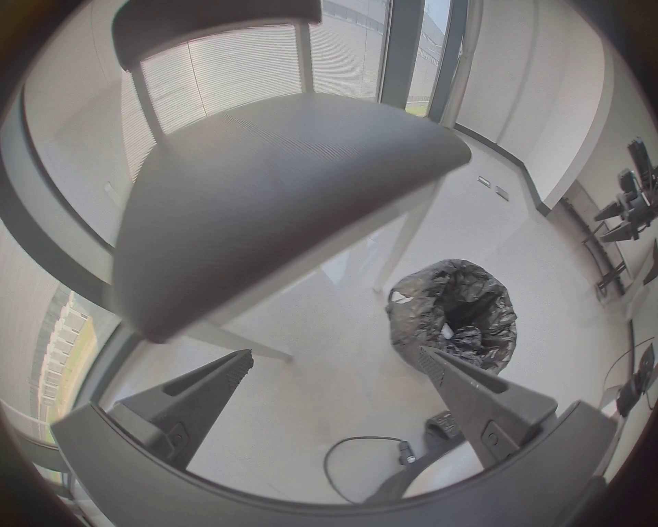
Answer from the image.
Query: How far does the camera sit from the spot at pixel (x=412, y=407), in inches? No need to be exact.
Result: About 14 inches.
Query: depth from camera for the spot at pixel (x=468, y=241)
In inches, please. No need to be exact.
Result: About 26 inches.
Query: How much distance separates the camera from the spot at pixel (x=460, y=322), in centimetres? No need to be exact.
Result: About 33 centimetres.
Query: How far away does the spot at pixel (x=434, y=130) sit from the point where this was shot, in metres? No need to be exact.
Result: About 0.15 metres.
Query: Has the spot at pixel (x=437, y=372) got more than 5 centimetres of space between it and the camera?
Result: Yes.
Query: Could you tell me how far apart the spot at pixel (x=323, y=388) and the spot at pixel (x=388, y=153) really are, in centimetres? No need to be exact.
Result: About 49 centimetres.
